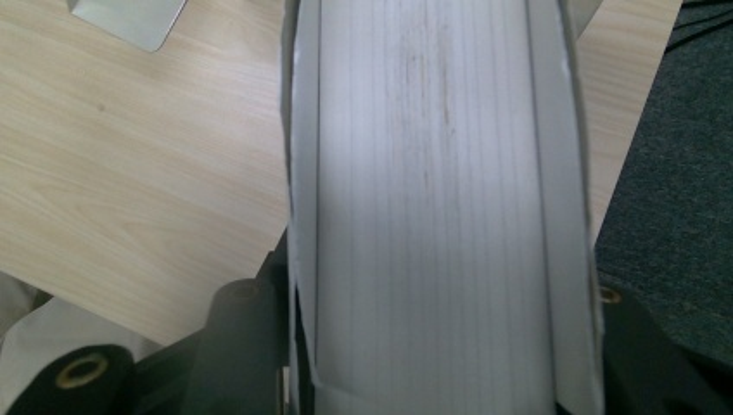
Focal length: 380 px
- farther target (the book at x=441, y=199, pixel x=116, y=66): pixel x=116, y=66
- farther target (pixel x=721, y=275, pixel x=370, y=242): pixel x=721, y=275
- farther target (pixel x=400, y=327, pixel x=590, y=38): pixel x=590, y=38
- farther target (pixel x=707, y=197, pixel x=44, y=362): pixel x=707, y=197
